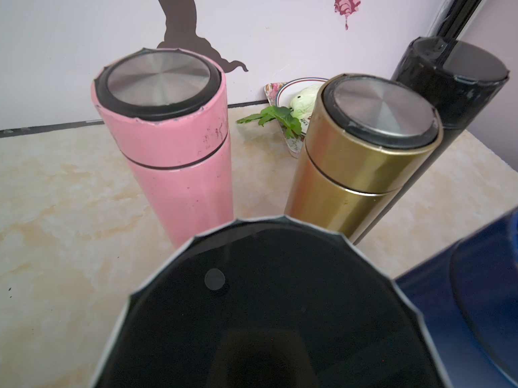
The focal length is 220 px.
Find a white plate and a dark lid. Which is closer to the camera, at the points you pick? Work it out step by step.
White plate: pixel (288, 88), depth ≈ 48.2 cm
Dark lid: pixel (159, 84), depth ≈ 10.4 cm
Compare the depths: 10.4 < 48.2
Closer: dark lid
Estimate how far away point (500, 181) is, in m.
0.413
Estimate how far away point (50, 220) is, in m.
0.293
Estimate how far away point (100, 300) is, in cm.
24.7
